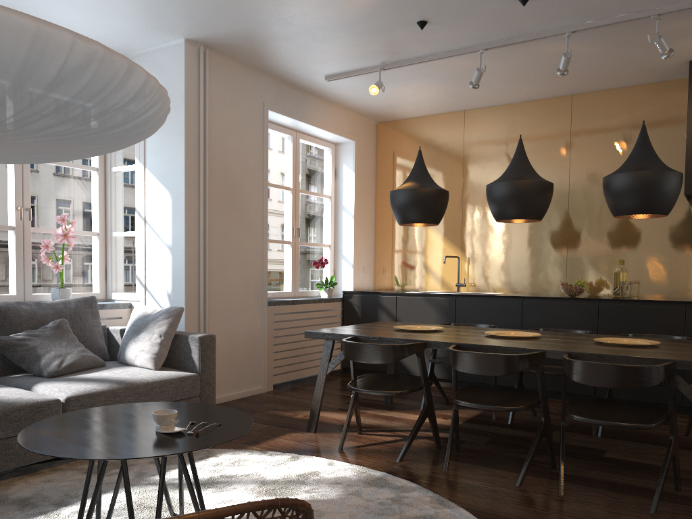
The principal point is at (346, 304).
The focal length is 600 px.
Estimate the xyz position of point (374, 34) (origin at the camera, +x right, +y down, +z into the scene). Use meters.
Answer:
(0.20, -1.94, 4.31)

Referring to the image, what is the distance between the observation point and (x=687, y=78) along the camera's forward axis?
202 inches

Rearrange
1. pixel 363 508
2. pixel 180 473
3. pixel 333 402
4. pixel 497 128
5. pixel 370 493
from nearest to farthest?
pixel 180 473, pixel 363 508, pixel 370 493, pixel 333 402, pixel 497 128

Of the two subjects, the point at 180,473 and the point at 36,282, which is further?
the point at 36,282

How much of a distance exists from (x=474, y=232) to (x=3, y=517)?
4915mm

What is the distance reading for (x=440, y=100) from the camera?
5.90 m

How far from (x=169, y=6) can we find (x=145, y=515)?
3.15 m

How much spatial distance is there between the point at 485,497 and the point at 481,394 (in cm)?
63

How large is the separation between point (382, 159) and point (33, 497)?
511 centimetres

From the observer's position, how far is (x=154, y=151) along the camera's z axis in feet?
15.2

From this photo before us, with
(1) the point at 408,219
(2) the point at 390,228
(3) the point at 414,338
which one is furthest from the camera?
(2) the point at 390,228

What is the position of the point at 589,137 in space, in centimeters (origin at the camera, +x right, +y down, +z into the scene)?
(228, -156, 559)

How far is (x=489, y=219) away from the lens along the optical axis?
20.1ft

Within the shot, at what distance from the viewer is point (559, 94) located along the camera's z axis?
566 centimetres

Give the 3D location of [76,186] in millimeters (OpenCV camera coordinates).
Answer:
(-22212, -9755, 49291)

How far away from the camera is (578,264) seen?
18.6 ft

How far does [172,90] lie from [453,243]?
322cm

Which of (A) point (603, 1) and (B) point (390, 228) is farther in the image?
(B) point (390, 228)

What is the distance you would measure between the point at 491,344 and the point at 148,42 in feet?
11.1

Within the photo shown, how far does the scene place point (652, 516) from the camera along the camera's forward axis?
2.67 metres

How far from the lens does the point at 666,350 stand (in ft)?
10.4

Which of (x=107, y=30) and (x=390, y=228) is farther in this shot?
(x=390, y=228)

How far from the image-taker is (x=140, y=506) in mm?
2686
